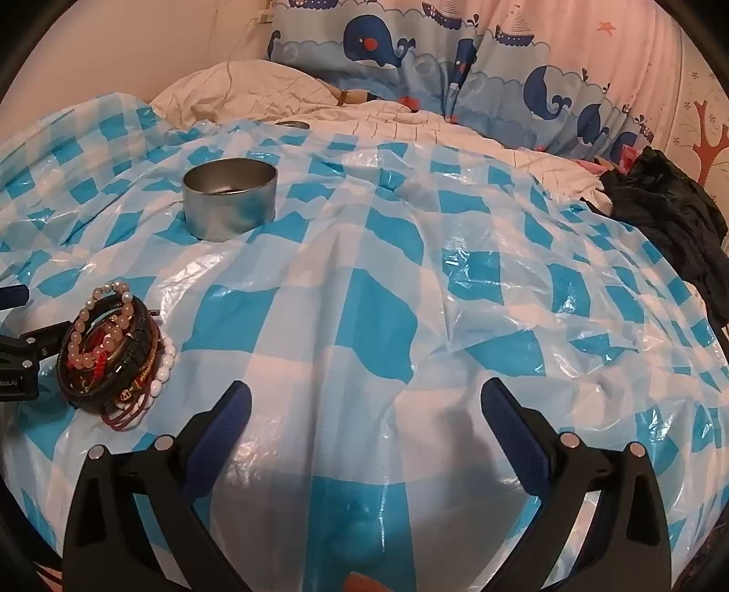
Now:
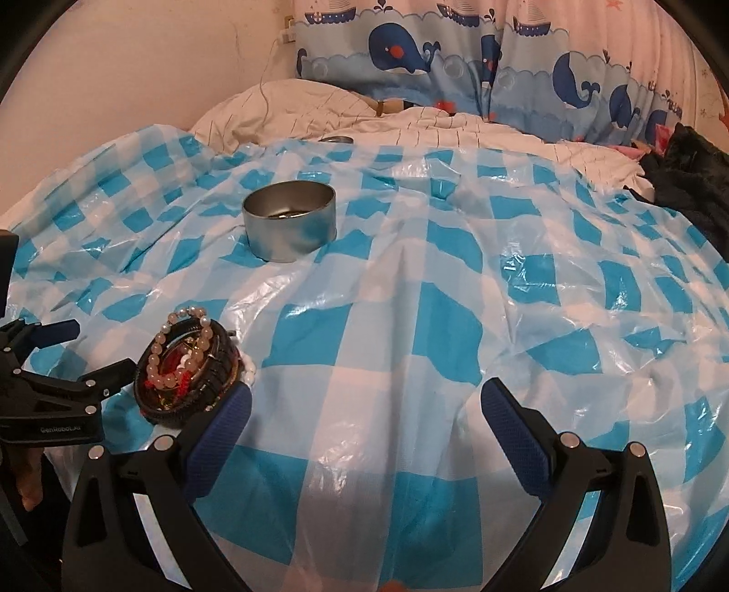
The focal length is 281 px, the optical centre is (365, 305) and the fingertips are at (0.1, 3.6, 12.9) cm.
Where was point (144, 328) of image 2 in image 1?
[73, 305]
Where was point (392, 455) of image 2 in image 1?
[309, 456]
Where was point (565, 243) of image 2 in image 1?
[514, 243]
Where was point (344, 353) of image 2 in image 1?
[264, 340]
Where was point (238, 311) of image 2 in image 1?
[164, 289]
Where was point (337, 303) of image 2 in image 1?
[263, 287]
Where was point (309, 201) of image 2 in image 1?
[250, 181]
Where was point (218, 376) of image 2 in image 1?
[135, 358]
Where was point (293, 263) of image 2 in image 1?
[225, 242]
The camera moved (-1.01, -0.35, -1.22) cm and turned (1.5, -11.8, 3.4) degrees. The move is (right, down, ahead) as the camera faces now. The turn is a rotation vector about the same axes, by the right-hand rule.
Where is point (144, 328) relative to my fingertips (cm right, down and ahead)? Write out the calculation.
In image 1: (73, 305)
Lens distortion: too large to triangulate
Depth by eye ≈ 19.5 cm
Right of the camera ≈ -20.0 cm
Down from the camera ≈ 2.1 cm
From the fingertips = (right, down, depth) − fingertips = (-20.0, 2.1, 19.5) − (0.1, 3.6, 12.9) = (-20.1, -1.5, 6.6) cm
Would the fingertips close on that exact spot? no
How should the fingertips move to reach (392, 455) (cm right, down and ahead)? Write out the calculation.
In image 1: (309, 456)
Lens distortion: too large to triangulate
Depth by eye ≈ 11.6 cm
Right of the camera ≈ 1.2 cm
Down from the camera ≈ 6.9 cm
From the fingertips = (right, down, depth) − fingertips = (1.2, 6.9, 11.6) − (0.1, 3.6, 12.9) = (1.1, 3.3, -1.3) cm
Would the fingertips close on that exact spot? no
